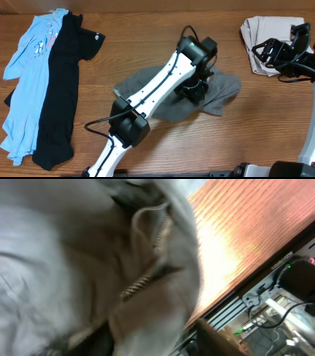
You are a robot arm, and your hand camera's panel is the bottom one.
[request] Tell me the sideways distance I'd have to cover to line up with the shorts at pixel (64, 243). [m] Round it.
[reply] left by 0.11 m
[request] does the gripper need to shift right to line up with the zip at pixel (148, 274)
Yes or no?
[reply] no
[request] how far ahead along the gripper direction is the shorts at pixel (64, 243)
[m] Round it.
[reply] 0.12 m
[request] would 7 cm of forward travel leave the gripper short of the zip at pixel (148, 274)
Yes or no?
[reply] yes
